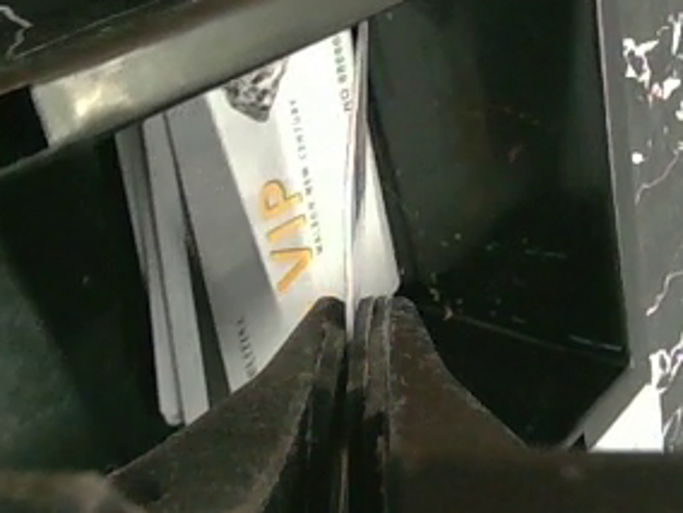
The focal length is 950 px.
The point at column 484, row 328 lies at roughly 24 cm from the camera.
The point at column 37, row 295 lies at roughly 19 cm from the camera.
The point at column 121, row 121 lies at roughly 11 cm from the camera.
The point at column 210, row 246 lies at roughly 20 cm from the camera.
